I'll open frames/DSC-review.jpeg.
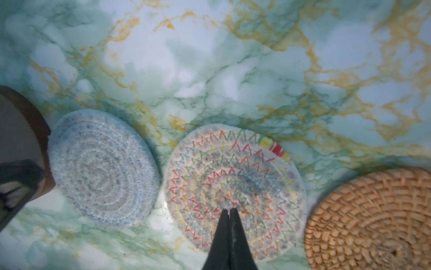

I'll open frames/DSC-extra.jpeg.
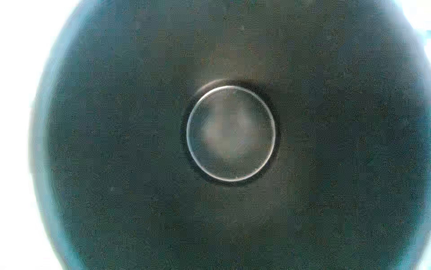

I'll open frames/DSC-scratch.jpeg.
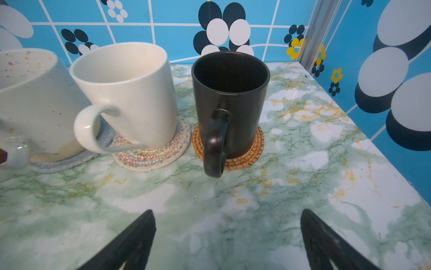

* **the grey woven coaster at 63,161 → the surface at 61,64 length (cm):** 11.0
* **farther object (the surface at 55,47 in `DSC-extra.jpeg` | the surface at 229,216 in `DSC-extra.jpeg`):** surface at 229,216 in `DSC-extra.jpeg`
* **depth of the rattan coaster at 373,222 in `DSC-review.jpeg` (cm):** 9.4
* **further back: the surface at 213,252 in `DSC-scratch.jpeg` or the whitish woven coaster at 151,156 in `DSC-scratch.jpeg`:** whitish woven coaster at 151,156 in `DSC-scratch.jpeg`
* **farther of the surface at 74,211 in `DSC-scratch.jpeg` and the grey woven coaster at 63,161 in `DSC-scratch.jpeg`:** grey woven coaster at 63,161 in `DSC-scratch.jpeg`
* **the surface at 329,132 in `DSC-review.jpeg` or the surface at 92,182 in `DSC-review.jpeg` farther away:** surface at 92,182 in `DSC-review.jpeg`
